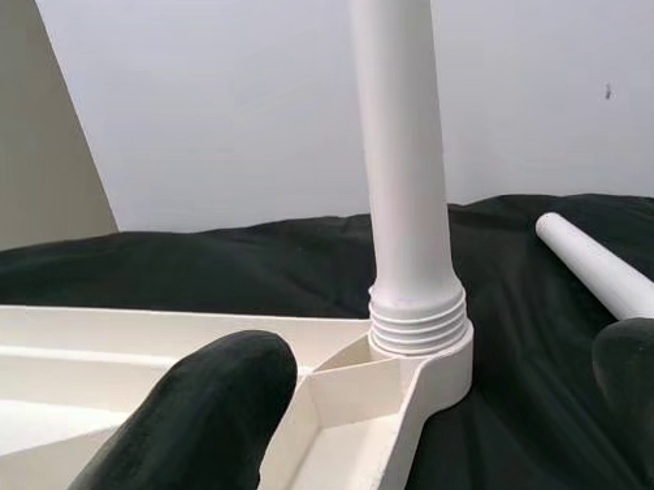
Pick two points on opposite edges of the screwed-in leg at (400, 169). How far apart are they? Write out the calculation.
Physical size ≈ 3.4 cm
Opposite edges: (367, 172), (444, 166)
Size in pixels = sqrt((444 - 367)^2 + (172 - 166)^2) = 77 px
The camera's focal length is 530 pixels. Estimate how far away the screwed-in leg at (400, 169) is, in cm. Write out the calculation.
Distance = focal length * physical size / size in pixels = 530 * 3.4 / 77 = 23.4 cm
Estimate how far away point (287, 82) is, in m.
0.498
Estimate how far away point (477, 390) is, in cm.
29.6
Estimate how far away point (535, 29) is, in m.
0.456
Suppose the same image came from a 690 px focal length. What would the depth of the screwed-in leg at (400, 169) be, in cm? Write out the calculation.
Distance = focal length * physical size / size in pixels = 690 * 3.4 / 77 = 30.5 cm
